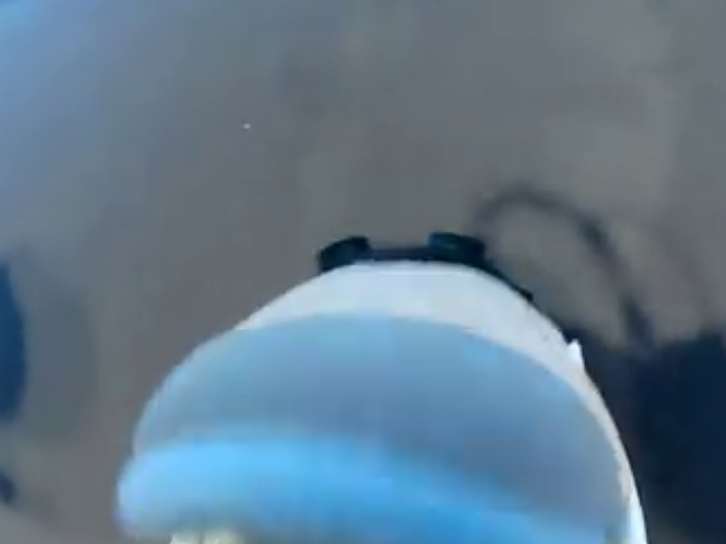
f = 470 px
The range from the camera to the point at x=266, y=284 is 16.2cm.
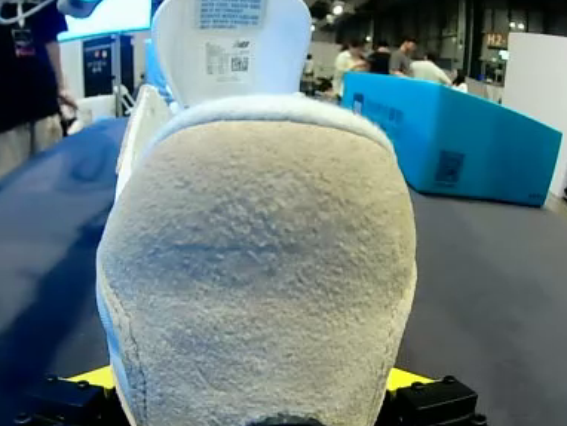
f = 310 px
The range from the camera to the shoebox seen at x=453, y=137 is 34.5cm.
